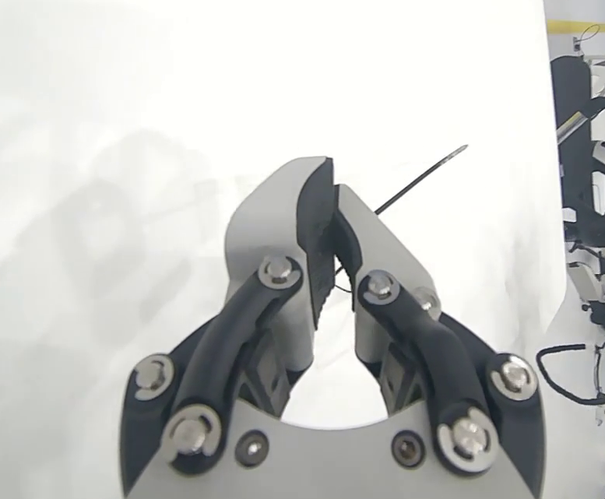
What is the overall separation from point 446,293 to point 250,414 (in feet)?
1.021

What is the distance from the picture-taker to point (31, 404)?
15.4cm

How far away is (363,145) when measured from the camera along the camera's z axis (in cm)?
25.7

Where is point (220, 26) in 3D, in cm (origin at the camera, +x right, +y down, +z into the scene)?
(-4.3, -11.4, 17.7)

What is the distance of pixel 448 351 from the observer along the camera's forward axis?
0.073m

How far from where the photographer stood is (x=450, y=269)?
0.348m

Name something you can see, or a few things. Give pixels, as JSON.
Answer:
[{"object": "thin black plastic zip tie", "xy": [421, 178]}]

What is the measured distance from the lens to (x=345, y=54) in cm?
23.4

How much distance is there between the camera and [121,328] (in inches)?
6.77

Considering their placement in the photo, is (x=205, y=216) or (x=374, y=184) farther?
(x=374, y=184)

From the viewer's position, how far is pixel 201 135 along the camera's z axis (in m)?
0.181

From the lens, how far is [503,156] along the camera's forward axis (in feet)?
1.335

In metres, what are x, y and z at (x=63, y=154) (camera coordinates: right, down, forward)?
(-0.095, -0.037, 0.147)

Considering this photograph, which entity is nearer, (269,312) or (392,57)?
(269,312)

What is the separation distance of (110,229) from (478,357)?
14.9cm

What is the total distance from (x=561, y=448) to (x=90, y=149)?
3739 mm

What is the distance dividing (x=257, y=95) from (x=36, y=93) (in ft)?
0.330

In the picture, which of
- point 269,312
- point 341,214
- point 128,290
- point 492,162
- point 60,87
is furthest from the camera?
point 492,162
